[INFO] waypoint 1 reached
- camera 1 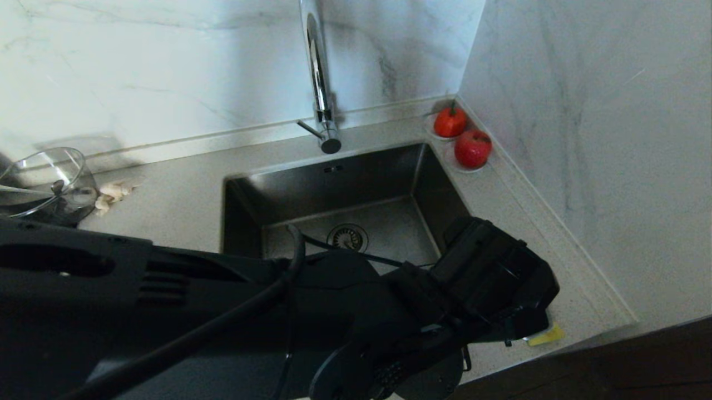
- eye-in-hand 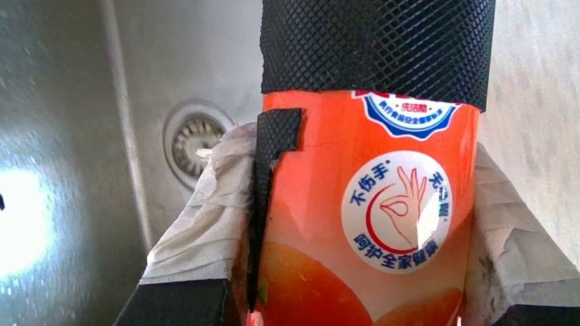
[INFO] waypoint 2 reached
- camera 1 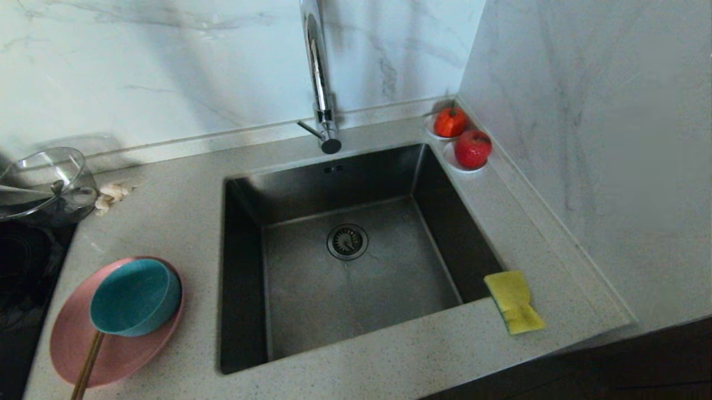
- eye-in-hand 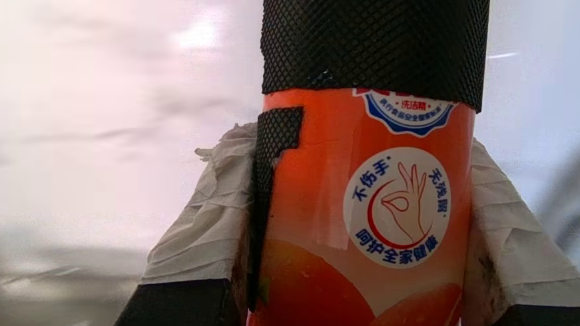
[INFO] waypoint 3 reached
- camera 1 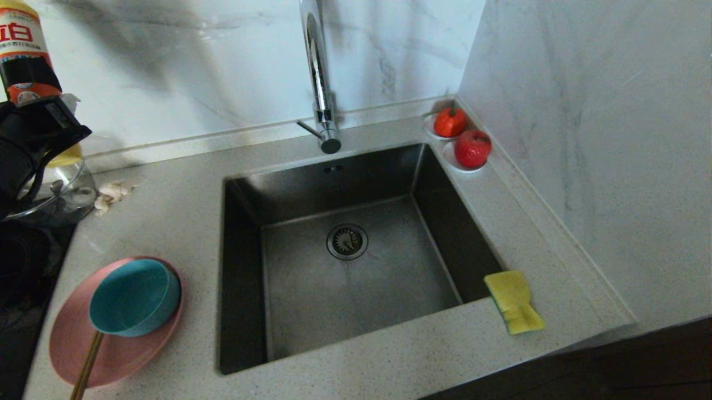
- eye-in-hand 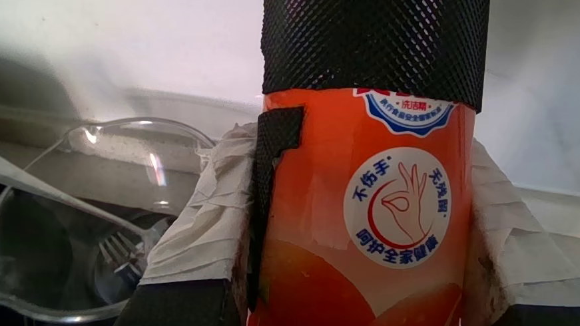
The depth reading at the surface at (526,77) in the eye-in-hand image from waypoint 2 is 336 millimeters.
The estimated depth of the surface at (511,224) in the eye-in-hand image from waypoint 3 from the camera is 99 millimeters.
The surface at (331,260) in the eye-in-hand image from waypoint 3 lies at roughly 96 millimeters from the camera.
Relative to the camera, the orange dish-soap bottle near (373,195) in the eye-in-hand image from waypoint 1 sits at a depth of 94 millimeters.
